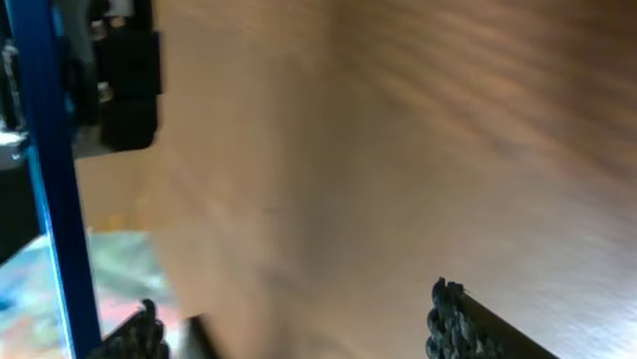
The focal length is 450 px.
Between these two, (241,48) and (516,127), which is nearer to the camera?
(516,127)

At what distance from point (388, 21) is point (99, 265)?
2.764 feet

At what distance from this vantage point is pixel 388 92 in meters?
0.306

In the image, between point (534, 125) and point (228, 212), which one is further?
point (228, 212)

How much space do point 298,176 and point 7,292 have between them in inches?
30.28

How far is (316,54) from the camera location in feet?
1.224

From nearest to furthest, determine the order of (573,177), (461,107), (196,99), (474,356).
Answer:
1. (474,356)
2. (573,177)
3. (461,107)
4. (196,99)

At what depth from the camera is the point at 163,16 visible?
0.719 metres

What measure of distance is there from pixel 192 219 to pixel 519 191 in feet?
1.605

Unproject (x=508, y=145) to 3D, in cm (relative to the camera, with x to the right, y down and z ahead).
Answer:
(9.6, -1.8, 23.8)

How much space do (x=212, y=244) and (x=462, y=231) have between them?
384 mm

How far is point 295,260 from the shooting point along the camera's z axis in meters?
0.408

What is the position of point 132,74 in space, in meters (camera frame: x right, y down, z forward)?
(-0.074, -0.042, 0.175)

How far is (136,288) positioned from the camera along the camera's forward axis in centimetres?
98.4

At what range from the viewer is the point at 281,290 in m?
0.431

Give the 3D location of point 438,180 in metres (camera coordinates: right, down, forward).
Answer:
(0.071, 0.000, 0.275)

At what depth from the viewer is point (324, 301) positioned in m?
0.373

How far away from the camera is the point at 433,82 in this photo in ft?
0.903

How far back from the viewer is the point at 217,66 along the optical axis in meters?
0.544

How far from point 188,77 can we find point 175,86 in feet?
0.178

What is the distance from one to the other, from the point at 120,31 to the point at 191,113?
47.0cm

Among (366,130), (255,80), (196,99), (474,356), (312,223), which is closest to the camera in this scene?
(474,356)

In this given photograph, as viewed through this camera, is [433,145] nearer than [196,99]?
Yes
